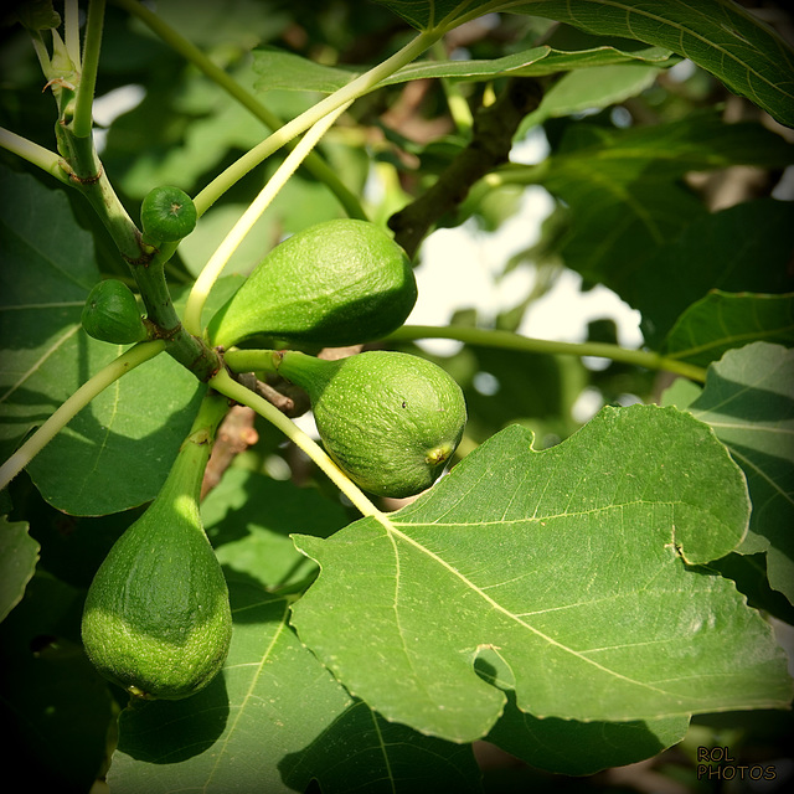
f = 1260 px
Which one is farther, camera-wise: the green stem at pixel (546, 347) or the green fig at pixel (161, 593)? Reply in plain English.
Farther: the green stem
Give me a length estimate for the green fig at pixel (161, 593). (in m) Reply in plain English.
It comes to about 0.067 meters.
Could you tell me the width of the green fig at pixel (161, 593)? (in m) Reply in plain English.
0.034 meters wide.
what is distance of the large fig leaf at pixel (550, 584) to the camera
(in m) Reply in plain English.
It's 0.315 meters away.
